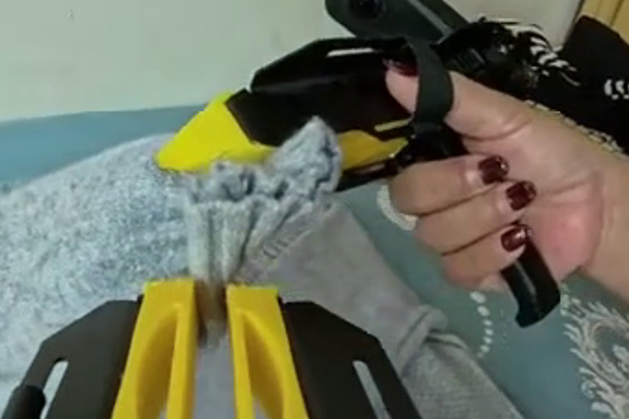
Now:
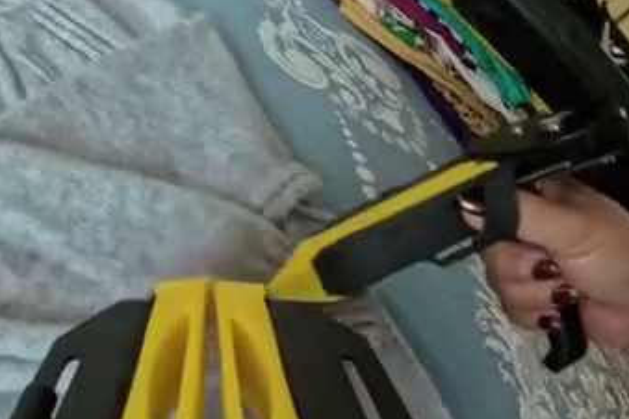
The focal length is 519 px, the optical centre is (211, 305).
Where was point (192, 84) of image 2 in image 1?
[340, 259]
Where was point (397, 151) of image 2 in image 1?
hidden
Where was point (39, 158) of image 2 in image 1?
hidden
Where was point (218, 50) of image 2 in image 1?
[351, 228]
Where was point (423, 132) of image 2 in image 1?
hidden
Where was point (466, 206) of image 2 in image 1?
moved
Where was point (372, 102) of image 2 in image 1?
hidden
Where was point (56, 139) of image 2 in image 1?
hidden
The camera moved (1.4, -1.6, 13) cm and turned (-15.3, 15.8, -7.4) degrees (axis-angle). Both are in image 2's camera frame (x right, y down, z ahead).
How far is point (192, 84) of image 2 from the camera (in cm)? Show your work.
Same point in image 1: (340, 259)
Lens distortion: too large to triangulate
Depth ≈ 29.2 cm
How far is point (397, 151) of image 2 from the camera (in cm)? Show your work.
Same point in image 1: hidden, so can't triangulate
Depth ≈ 42.1 cm
